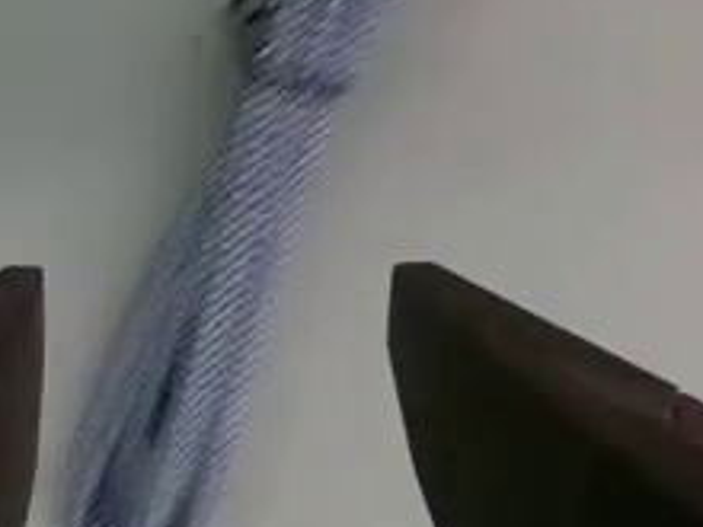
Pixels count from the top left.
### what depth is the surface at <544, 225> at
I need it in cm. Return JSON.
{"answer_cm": 17.6}

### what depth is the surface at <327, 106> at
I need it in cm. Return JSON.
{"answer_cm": 15.9}

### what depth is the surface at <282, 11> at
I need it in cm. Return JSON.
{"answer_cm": 15.1}

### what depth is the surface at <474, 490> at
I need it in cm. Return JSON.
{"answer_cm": 9.2}

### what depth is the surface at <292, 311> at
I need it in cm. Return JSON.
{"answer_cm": 17.1}

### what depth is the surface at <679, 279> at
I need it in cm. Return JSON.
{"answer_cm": 18.5}

